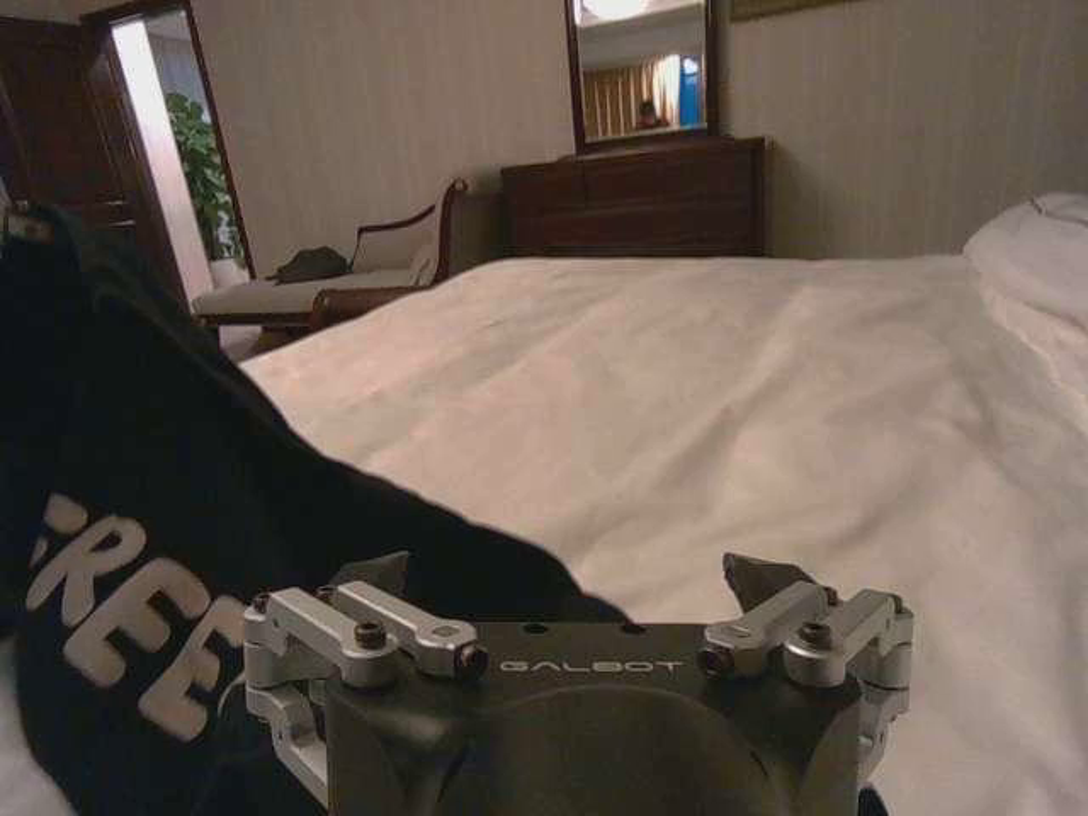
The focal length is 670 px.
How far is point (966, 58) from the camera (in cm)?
259.0
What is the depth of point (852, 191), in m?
2.892
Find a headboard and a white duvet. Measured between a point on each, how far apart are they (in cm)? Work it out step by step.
Headboard: at (682, 196), depth ≈ 272.0 cm
White duvet: at (837, 417), depth ≈ 50.2 cm
Offset across the image ≈ 96.5 cm
Depth offset = 272.0 - 50.2 = 221.8 cm
Total distance = √(offset across the image² + depth offset²) = √(96.5² + 221.8²) = 241.9 cm
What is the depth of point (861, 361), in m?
0.596
